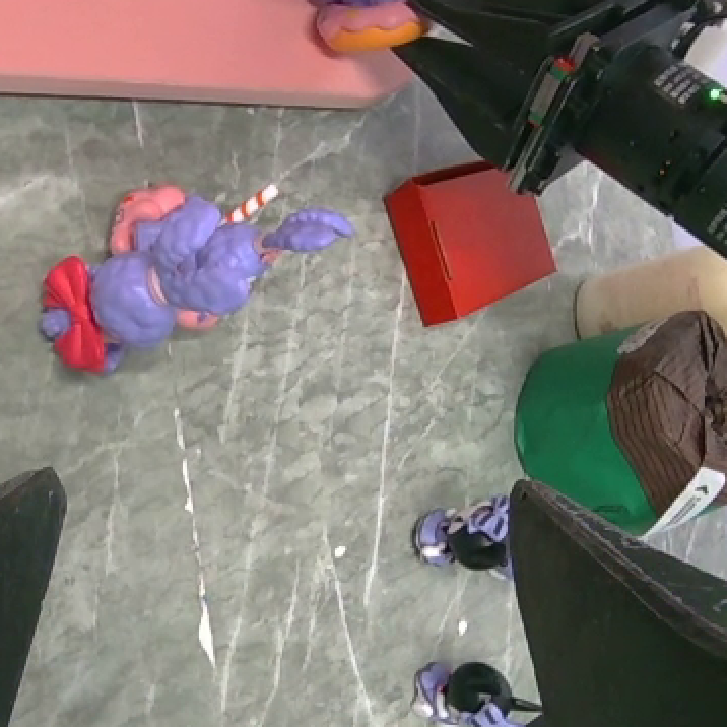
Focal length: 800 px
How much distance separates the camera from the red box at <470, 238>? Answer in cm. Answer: about 47.4 centimeters
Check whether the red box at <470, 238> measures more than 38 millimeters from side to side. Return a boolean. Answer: true
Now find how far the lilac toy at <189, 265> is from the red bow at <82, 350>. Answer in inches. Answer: about 2.3 inches
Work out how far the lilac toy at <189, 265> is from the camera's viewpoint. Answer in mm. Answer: about 269 millimeters
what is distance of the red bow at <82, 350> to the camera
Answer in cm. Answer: about 29.7 centimeters
